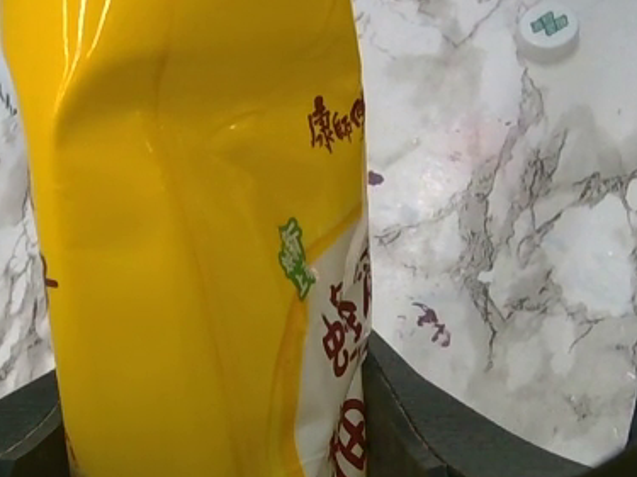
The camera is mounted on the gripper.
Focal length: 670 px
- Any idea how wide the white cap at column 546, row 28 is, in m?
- 0.029 m, roughly.
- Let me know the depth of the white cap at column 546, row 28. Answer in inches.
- That's 13.4 in.
